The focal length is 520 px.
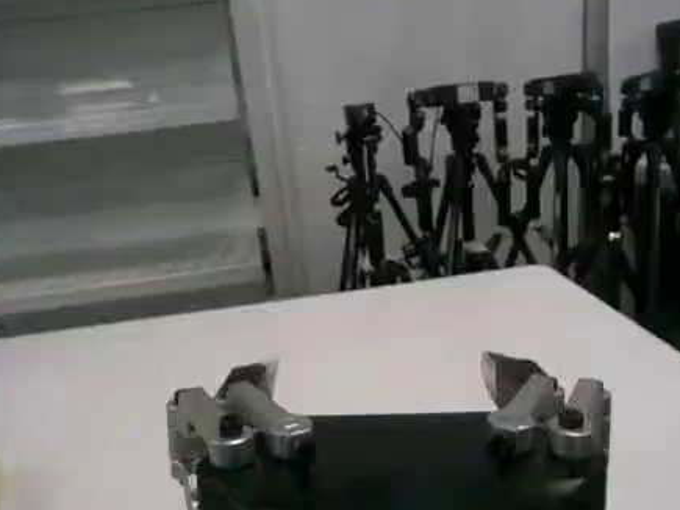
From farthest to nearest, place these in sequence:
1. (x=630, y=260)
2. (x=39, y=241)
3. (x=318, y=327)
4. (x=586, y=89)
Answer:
(x=39, y=241)
(x=630, y=260)
(x=586, y=89)
(x=318, y=327)

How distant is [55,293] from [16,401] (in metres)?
0.697

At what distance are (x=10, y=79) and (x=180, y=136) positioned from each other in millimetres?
482

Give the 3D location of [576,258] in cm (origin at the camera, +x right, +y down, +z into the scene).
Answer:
(63.5, 1.1, 135.3)

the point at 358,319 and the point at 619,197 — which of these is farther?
the point at 619,197

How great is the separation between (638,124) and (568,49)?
40.0cm

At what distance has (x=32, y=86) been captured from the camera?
4.897 ft

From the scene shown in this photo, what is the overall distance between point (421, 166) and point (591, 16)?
931 millimetres

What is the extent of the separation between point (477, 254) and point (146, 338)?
3.054 feet

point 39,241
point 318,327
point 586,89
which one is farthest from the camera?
point 39,241

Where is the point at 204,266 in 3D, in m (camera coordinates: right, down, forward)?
(-0.319, 0.028, 1.242)

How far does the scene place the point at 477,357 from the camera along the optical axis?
1.722 ft

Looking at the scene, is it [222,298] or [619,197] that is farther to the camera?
[222,298]

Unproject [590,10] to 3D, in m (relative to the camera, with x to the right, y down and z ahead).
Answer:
(0.827, -0.808, 1.658)

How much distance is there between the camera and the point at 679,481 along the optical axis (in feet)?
1.065

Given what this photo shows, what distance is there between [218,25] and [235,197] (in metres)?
0.485

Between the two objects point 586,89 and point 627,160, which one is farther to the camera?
point 627,160

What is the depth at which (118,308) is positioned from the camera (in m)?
1.535

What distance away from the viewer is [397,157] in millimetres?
1703

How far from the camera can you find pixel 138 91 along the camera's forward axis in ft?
4.965

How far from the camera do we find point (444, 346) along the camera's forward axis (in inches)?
21.97

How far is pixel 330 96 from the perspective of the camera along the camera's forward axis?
167.4 centimetres

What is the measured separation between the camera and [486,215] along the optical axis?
146.7 centimetres
